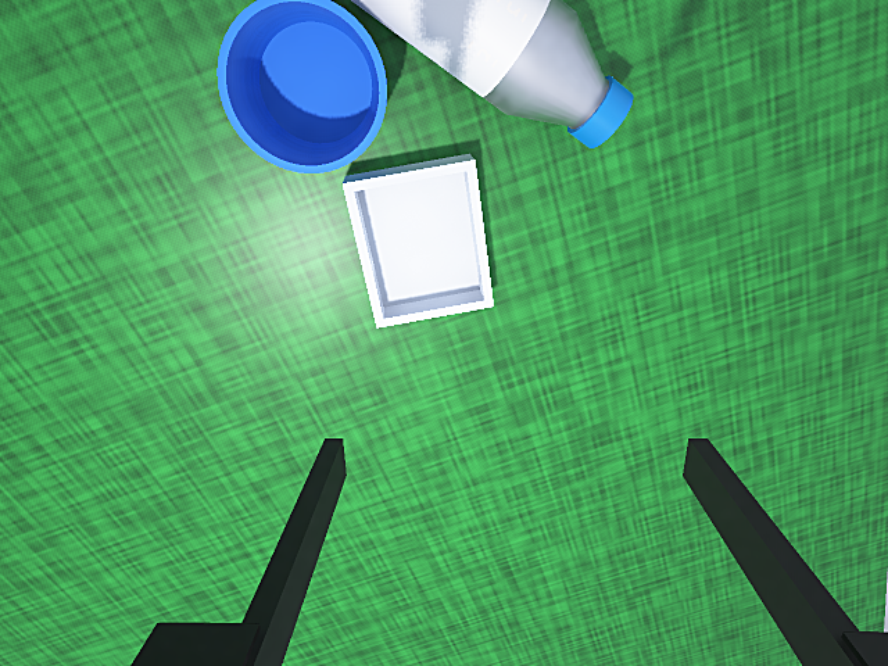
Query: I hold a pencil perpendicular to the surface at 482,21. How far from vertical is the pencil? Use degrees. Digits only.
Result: 9
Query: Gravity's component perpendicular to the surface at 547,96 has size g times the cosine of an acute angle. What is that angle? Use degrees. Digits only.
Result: 36
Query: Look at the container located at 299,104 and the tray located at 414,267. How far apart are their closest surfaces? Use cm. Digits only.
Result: 1.2
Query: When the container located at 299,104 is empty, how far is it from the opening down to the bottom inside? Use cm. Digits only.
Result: 4.4
